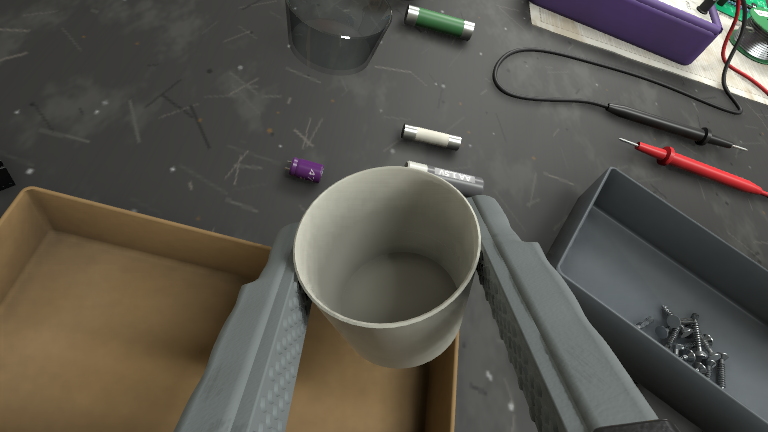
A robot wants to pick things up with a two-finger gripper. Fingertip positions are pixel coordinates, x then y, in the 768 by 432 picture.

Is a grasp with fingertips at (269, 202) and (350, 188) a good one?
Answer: No

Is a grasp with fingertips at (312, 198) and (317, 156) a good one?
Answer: Yes

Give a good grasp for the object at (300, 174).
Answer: [[299, 196], [310, 154]]

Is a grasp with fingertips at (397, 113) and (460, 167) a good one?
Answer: No

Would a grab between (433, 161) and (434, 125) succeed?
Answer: Yes

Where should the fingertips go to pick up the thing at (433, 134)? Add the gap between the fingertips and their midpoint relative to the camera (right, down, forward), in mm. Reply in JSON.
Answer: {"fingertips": [[428, 157], [429, 125]], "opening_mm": 29, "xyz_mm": [29, -49, 320]}

